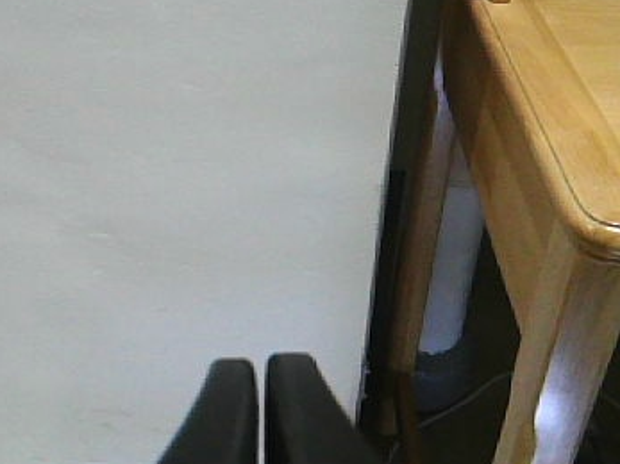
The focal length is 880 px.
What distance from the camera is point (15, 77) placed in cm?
73.1

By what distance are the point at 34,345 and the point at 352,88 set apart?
0.439 m

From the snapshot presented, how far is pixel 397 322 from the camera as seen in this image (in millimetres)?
1164

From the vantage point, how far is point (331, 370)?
95.2 cm

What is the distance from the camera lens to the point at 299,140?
2.544 feet

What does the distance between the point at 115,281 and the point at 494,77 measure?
426 mm

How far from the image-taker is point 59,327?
2.970ft

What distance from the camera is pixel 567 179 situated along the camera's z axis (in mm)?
509

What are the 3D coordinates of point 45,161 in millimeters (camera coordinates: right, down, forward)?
(-237, -63, 781)

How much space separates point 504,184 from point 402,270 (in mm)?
476

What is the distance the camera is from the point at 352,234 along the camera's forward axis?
84.1 centimetres

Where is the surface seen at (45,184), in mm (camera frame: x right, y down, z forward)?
(-242, -43, 798)

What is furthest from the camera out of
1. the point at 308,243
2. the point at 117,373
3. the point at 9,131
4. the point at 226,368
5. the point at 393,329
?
the point at 393,329

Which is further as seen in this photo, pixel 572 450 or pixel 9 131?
pixel 9 131

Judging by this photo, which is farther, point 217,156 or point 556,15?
point 217,156

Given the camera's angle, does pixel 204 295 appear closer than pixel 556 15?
No

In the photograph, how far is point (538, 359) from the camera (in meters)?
0.577

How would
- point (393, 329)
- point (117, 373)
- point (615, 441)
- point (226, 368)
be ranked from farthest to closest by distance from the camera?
point (615, 441), point (393, 329), point (117, 373), point (226, 368)

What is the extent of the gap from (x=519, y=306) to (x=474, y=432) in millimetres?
756

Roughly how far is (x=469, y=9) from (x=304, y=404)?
664 millimetres

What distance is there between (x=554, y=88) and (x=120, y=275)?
46.3cm

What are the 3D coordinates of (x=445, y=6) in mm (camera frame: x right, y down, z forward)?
(124, -207, 811)

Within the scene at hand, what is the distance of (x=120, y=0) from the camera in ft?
2.272
